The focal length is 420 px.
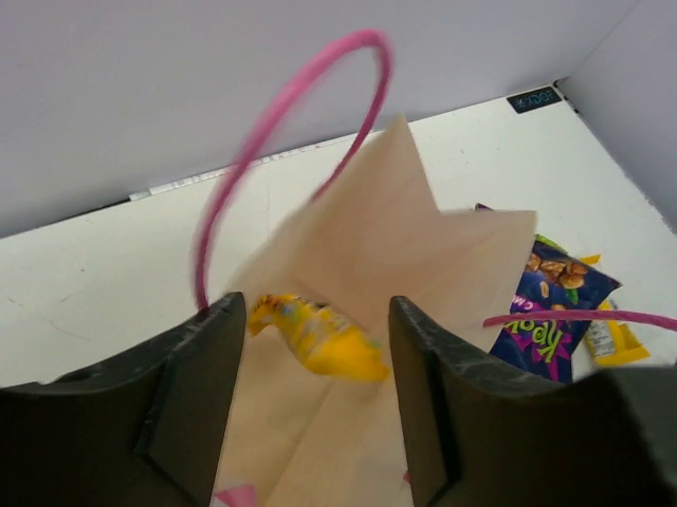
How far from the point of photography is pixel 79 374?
0.257 ft

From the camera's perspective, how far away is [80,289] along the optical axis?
0.395 metres

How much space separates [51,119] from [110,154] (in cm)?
6.5

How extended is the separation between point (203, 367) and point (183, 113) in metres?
0.346

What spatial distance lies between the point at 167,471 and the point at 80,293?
37.4cm

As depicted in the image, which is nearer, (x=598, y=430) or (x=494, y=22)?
(x=598, y=430)

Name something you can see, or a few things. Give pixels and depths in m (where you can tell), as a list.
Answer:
- pink handle (286, 106): 0.447 m
- blurred yellow bar (317, 336)

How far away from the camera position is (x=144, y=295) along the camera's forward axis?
406 mm

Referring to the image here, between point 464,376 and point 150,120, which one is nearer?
point 464,376

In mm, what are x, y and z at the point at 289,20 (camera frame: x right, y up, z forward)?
(-35, 201, 349)

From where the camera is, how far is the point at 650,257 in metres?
0.582

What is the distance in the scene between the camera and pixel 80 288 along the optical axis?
0.395 meters

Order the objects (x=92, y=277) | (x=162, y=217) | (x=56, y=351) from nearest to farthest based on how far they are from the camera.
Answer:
1. (x=56, y=351)
2. (x=92, y=277)
3. (x=162, y=217)

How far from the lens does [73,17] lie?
0.271 m

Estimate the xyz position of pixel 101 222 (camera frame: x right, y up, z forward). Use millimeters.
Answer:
(-237, 37, 426)

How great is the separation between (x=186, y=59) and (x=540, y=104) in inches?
22.44

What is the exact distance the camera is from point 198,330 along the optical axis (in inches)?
4.17

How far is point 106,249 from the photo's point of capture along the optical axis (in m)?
0.416
